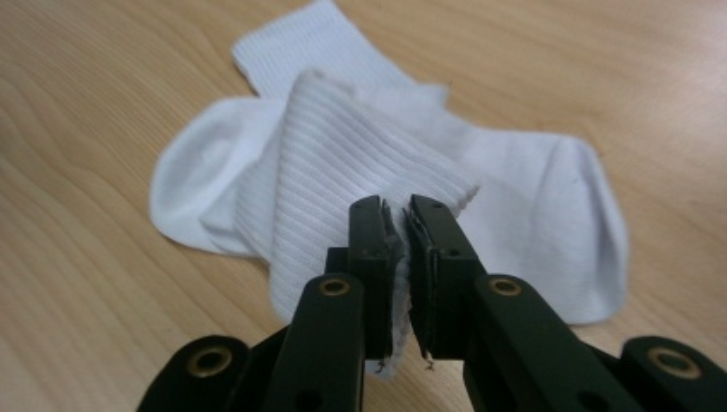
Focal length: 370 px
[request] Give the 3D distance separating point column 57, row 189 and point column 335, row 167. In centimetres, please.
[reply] 16.7
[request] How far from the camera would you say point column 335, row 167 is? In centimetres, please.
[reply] 11.9
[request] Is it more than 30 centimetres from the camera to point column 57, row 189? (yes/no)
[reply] no
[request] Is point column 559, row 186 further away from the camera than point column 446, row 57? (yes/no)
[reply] no
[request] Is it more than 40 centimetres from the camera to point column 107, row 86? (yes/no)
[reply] no
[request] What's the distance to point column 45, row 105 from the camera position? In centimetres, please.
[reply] 22.2
